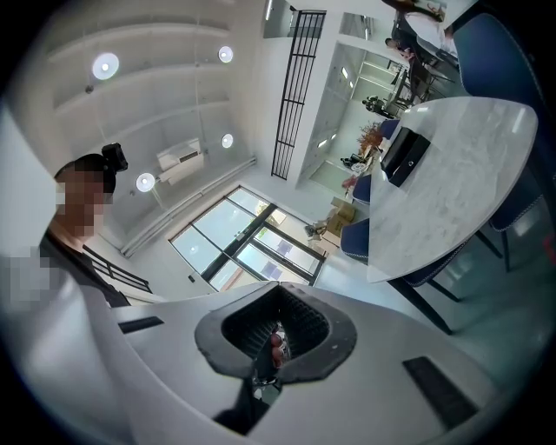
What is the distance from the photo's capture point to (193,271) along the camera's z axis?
296.7 cm

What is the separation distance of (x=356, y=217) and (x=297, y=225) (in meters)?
1.930

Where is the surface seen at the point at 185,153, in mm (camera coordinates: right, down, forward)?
(-2642, -1835, 2988)

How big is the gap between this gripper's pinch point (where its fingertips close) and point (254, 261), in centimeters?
383.5

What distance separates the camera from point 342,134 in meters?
4.923

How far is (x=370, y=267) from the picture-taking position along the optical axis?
410 mm

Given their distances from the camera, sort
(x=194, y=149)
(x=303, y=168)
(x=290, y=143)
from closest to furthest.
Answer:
1. (x=194, y=149)
2. (x=290, y=143)
3. (x=303, y=168)

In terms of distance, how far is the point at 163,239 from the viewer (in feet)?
10.597

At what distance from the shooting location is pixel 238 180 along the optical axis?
16.745ft

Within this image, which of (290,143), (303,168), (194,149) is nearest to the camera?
(194,149)

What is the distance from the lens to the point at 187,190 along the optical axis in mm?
4010

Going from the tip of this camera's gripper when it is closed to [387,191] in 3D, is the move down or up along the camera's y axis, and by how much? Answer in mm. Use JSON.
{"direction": "up", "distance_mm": 192}

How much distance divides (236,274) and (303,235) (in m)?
2.396

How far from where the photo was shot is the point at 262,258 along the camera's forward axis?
3753mm

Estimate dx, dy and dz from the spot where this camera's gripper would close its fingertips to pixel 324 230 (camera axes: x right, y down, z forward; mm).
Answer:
(1248, 278, 3417)

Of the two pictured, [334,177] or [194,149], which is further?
[334,177]

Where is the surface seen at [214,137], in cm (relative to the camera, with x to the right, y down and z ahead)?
(-247.8, -306.6, 419.4)

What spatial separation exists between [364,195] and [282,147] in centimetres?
438.3

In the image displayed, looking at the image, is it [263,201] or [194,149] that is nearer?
[194,149]

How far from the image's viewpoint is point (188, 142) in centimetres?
315.4

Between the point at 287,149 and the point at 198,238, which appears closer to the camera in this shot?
the point at 198,238

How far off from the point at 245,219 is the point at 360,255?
4187 millimetres

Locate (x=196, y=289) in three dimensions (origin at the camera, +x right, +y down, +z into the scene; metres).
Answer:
(-2.073, 1.776, 2.724)

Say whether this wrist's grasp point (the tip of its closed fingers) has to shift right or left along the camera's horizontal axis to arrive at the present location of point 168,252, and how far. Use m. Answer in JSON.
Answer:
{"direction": "left", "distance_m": 3.200}

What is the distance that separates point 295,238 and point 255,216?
155.2 centimetres

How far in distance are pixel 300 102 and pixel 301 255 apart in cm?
471.9

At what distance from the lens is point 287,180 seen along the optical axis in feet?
17.468
